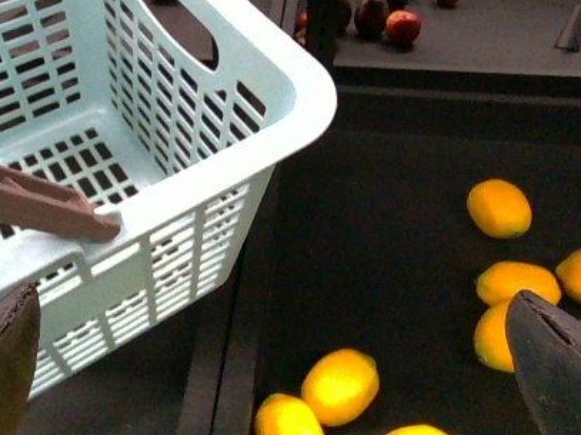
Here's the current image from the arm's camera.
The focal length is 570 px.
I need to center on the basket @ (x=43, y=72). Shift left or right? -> Left
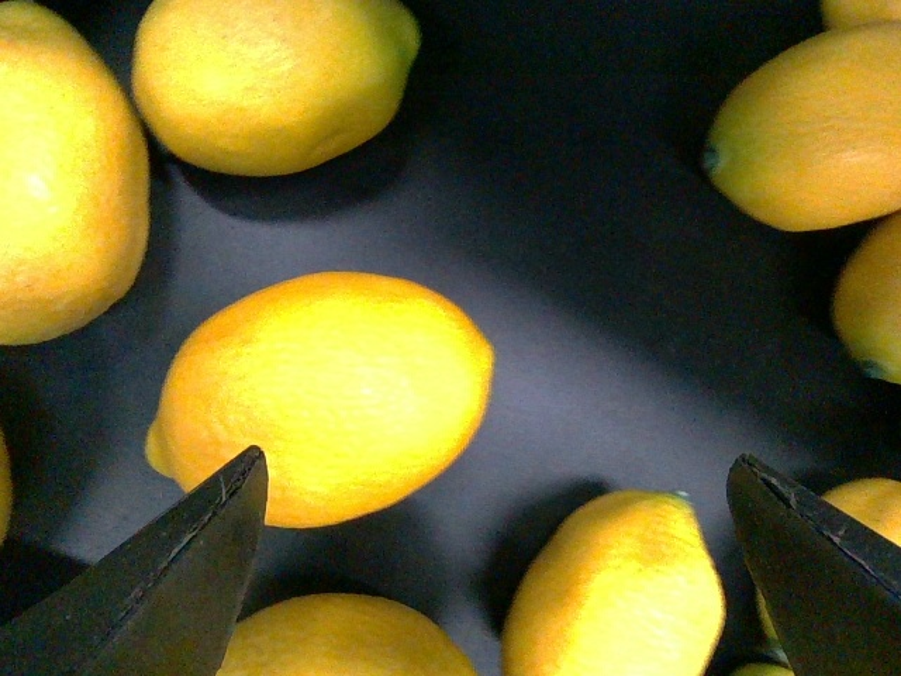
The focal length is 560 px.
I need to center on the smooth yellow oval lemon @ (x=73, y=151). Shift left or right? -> Left
